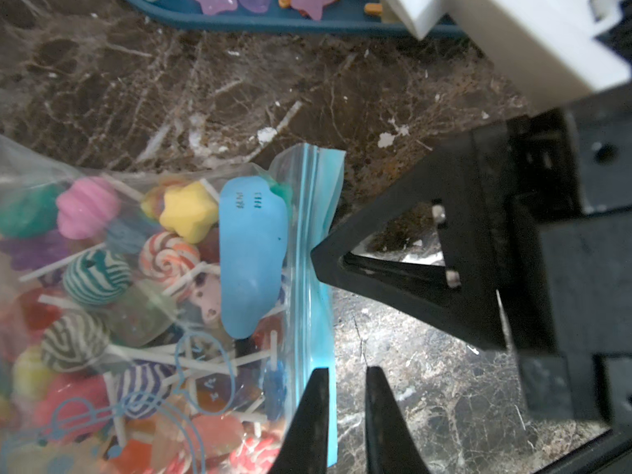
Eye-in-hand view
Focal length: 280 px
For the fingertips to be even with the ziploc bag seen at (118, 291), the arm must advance 0.023 metres.
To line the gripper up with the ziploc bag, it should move 0.089 metres left and 0.019 metres up.
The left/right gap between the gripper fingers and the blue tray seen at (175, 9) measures 0.074 metres left.
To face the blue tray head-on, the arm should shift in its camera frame up.
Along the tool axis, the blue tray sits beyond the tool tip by 0.085 metres.
